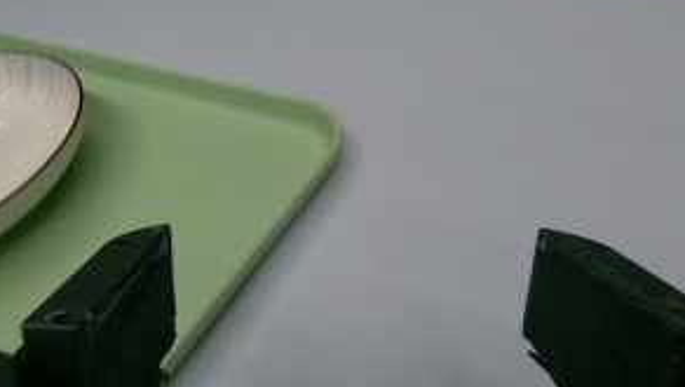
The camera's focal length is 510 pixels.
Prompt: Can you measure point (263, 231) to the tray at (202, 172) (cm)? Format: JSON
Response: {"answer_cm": 5.4}

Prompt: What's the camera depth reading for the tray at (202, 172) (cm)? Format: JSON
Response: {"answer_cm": 24.6}

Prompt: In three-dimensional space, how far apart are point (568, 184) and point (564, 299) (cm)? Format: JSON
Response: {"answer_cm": 15.2}

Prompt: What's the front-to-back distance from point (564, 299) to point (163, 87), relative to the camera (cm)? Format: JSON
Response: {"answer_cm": 21.1}

